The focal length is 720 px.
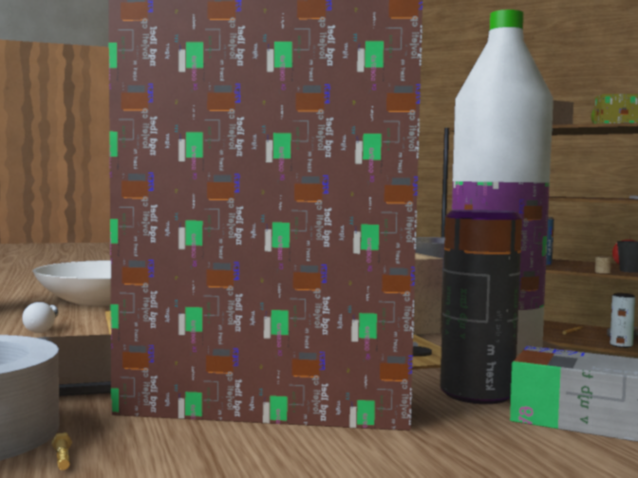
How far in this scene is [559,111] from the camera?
196.6 cm

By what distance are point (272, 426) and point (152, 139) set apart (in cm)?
19.4

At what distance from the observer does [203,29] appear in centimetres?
43.4

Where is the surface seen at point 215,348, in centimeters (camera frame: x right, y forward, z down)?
(-6.6, 45.0, 6.9)

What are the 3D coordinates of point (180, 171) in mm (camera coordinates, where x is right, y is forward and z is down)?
(-86, 442, -42)

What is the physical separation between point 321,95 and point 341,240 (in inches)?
3.49

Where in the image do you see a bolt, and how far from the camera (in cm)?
(62, 450), 38.1 cm

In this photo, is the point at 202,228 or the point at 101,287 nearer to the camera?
the point at 202,228

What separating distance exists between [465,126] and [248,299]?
0.309 m

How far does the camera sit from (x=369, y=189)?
433mm

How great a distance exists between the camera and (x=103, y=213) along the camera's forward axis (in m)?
1.660

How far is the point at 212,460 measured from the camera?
1.281 ft

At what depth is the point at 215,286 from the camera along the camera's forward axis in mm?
446

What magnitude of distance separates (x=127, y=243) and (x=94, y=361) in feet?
0.482

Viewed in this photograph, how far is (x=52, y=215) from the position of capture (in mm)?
1625

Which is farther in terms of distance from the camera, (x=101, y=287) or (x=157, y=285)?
(x=101, y=287)

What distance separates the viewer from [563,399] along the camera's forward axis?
1.477 feet

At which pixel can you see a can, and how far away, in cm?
(480, 304), 49.1 cm
